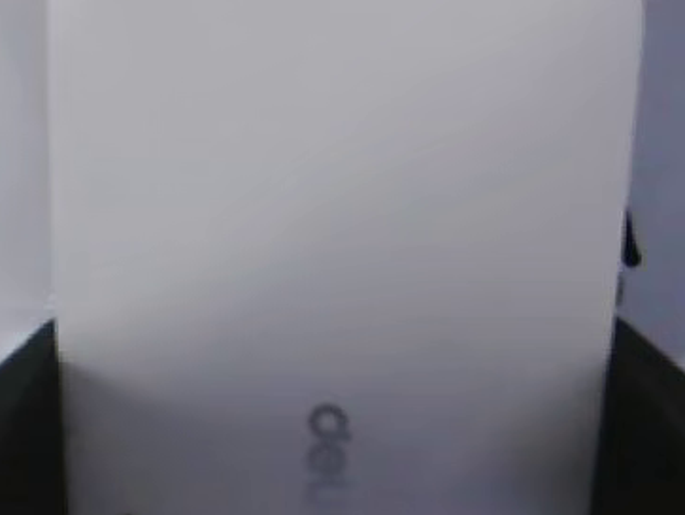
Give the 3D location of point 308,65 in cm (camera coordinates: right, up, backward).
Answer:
(-0.4, 2.1, -9.9)

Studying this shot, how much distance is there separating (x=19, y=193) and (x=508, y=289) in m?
0.077

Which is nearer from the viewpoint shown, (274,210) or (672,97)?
(274,210)

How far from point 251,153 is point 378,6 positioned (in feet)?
0.069

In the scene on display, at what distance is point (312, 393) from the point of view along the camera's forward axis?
0.109 m

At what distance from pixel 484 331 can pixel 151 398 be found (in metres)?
0.039

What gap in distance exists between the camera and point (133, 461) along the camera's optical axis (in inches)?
4.36

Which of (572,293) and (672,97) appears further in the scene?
(672,97)

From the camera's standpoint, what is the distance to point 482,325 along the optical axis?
4.19 inches

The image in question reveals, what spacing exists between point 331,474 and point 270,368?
0.015 metres

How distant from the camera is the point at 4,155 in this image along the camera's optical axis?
137 millimetres

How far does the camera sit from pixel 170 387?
0.108 meters

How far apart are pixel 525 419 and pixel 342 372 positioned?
22 mm

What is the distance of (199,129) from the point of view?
0.101 meters

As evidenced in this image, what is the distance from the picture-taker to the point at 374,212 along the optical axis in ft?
0.338

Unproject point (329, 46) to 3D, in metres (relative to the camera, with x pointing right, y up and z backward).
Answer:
(-0.001, 0.023, -0.098)

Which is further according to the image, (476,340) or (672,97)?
(672,97)

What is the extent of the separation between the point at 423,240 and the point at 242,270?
0.021 metres

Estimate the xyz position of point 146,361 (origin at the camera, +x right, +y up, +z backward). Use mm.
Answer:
(-22, -12, -107)

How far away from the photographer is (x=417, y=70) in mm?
99

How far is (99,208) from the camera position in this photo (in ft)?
0.338
